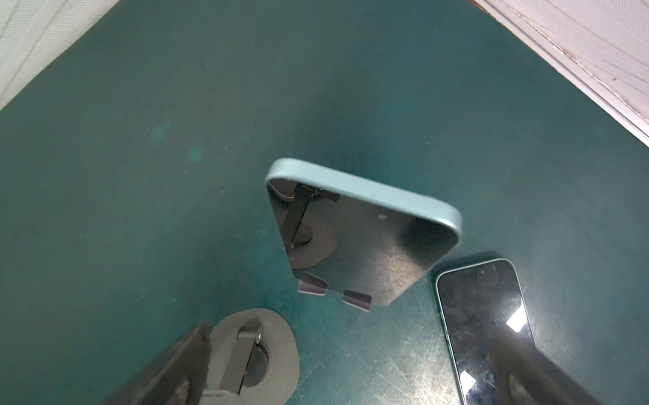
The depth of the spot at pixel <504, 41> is 26.9 centimetres.
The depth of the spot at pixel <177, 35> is 31.1 centimetres.
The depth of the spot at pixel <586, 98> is 25.6 centimetres.
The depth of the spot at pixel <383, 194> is 9.1 centimetres.
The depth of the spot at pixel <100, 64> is 31.9 centimetres.
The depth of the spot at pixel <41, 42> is 32.2 centimetres.
